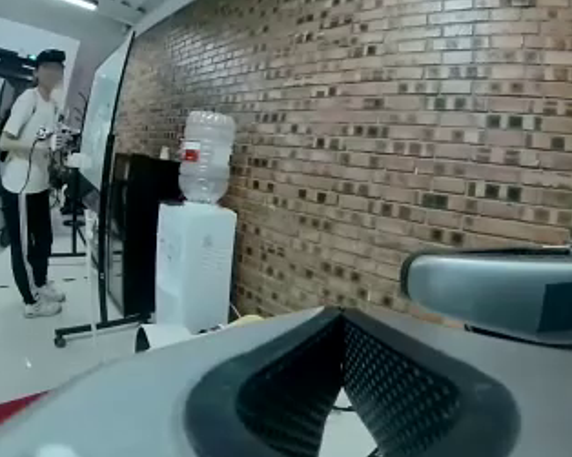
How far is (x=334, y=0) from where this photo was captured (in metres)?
1.056

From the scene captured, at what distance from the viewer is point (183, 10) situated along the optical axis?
2.059 metres

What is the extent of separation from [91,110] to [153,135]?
0.568 meters

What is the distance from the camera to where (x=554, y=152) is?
23.74 inches

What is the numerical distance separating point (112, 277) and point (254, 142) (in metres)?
1.399

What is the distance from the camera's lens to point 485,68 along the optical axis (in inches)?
27.46

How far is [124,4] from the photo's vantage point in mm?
2761

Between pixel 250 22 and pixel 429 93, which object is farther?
pixel 250 22

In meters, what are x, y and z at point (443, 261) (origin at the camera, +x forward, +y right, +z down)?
(0.104, 0.064, 0.016)

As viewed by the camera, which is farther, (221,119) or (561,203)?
(221,119)

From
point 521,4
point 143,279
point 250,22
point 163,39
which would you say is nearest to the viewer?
point 521,4

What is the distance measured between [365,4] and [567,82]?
0.918 meters

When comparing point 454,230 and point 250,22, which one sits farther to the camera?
point 250,22

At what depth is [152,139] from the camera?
2331mm

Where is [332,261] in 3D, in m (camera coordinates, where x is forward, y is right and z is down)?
(1.203, 0.200, 0.146)

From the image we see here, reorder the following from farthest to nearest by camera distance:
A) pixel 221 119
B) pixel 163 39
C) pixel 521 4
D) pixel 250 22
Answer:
1. pixel 163 39
2. pixel 250 22
3. pixel 221 119
4. pixel 521 4

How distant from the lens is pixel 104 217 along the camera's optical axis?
4.621ft

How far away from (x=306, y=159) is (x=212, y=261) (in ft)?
2.191

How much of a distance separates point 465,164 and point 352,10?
0.894 m

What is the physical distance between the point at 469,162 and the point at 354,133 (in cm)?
48.0

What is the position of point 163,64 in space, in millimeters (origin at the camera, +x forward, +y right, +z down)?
(2247, -1212, -1476)

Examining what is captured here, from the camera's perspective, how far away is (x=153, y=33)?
97.55 inches

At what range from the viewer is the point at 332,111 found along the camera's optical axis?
1.130 meters
